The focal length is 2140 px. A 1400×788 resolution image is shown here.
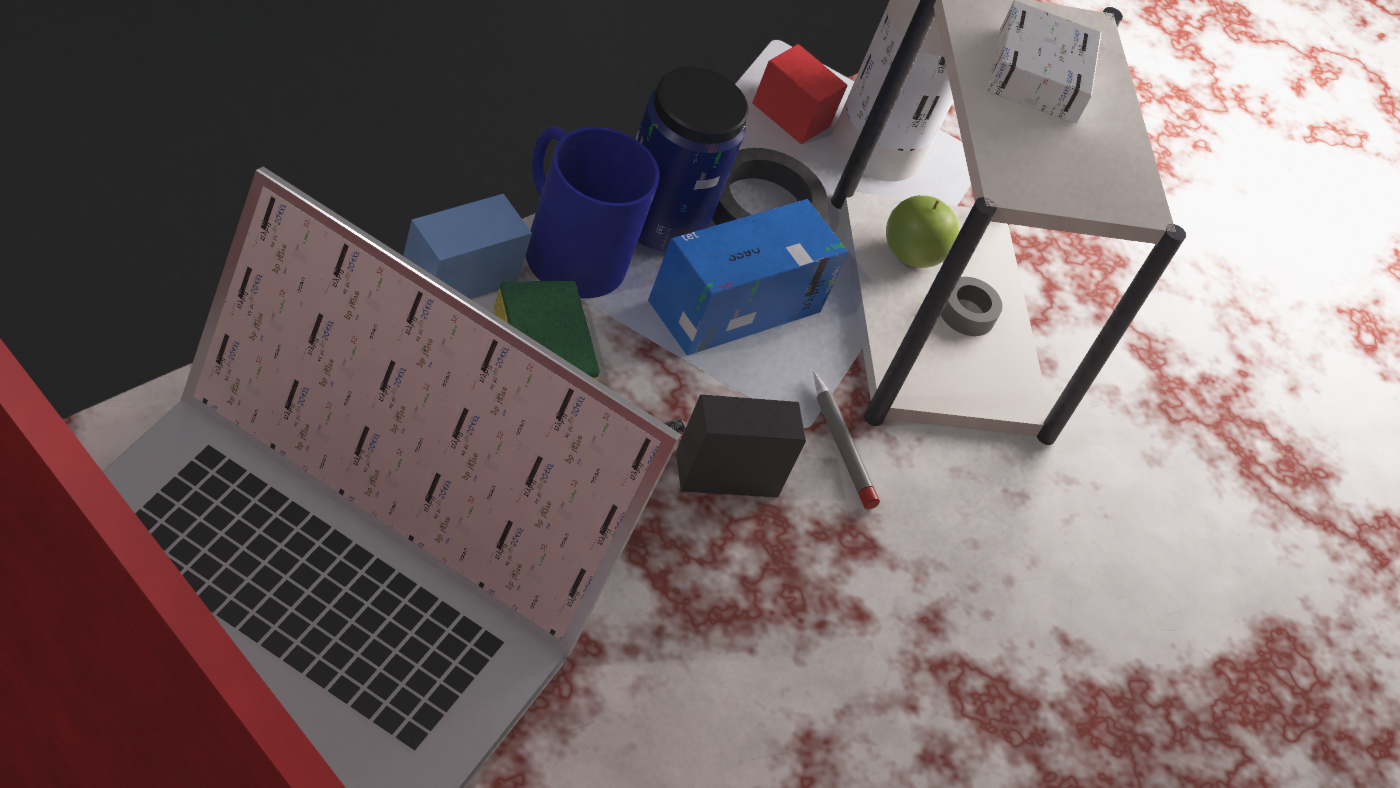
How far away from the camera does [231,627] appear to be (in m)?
1.472

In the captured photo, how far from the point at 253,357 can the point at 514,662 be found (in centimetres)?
28.8

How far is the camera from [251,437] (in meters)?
1.568

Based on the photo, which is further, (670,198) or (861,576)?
(670,198)

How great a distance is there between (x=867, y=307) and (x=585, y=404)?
1.499 ft

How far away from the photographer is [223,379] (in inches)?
61.23

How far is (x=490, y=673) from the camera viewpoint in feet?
4.935

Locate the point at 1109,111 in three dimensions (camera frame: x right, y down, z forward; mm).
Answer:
(323, -223, 1684)

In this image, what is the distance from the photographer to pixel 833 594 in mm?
1643

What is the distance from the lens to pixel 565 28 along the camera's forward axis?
10.386 ft

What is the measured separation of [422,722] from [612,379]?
1.207 ft

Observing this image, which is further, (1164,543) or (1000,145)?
(1164,543)

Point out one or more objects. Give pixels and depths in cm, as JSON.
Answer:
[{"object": "box", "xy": [740, 446], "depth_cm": 162.8}, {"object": "mug", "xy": [582, 222], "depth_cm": 169.8}]

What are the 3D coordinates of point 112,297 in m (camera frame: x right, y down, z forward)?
(-0.723, -0.119, 2.633)

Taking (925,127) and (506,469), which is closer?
(506,469)

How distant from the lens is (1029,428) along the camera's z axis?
1.795m

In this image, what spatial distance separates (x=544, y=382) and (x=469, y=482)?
11.0cm

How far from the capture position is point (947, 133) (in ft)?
6.626
